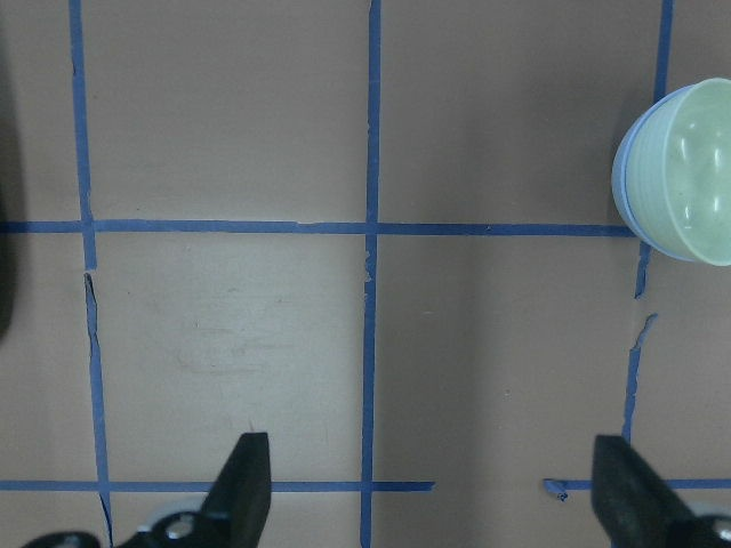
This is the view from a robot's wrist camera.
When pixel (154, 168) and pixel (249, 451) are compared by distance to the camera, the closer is pixel (249, 451).
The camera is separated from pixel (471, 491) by 498mm.
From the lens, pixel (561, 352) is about 478mm away.
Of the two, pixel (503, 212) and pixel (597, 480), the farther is pixel (503, 212).
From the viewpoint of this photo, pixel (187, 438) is 484mm away.
